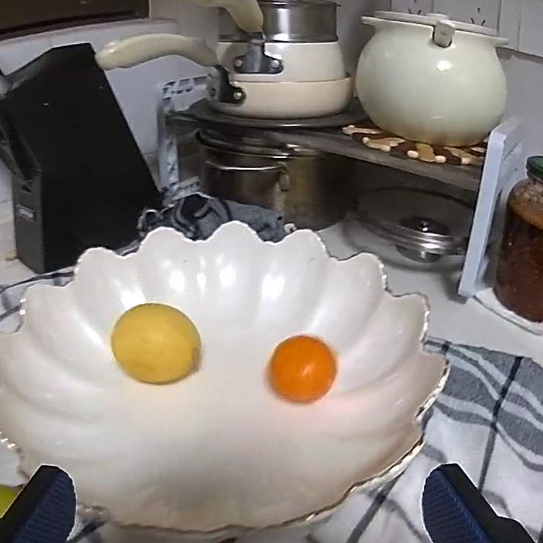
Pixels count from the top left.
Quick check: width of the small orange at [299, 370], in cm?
5 centimeters wide.
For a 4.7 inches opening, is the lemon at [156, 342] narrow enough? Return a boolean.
true
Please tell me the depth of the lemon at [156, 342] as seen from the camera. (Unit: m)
About 0.32 meters.
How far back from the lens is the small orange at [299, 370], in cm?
Roughly 31 centimeters.
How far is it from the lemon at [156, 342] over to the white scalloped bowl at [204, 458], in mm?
Estimated: 86 millimeters.
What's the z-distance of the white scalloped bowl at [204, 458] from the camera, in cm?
The camera is 29 centimeters from the white scalloped bowl at [204, 458].
